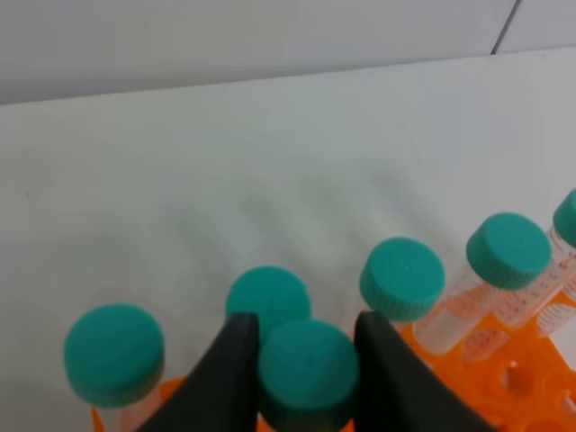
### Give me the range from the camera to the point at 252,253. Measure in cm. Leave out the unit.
26.2

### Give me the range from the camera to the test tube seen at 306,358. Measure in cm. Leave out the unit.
10.6

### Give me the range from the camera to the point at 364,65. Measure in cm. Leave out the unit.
38.3

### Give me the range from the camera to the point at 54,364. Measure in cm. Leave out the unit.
21.1

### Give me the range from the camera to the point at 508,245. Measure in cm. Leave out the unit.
14.5

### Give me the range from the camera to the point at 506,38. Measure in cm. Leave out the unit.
40.4

